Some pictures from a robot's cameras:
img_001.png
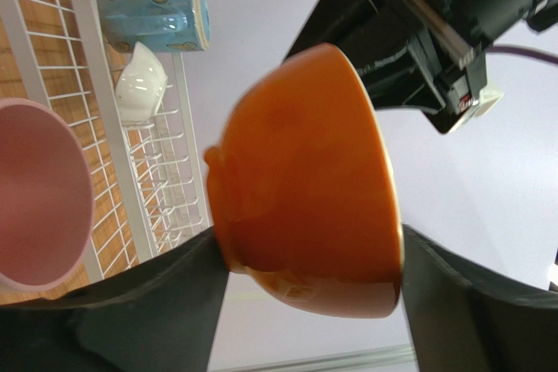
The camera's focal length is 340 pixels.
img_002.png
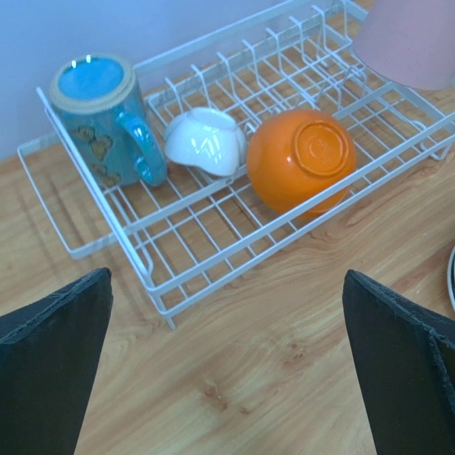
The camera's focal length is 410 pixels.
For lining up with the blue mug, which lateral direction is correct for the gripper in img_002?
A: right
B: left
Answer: B
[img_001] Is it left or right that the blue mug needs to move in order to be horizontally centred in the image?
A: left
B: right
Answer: B
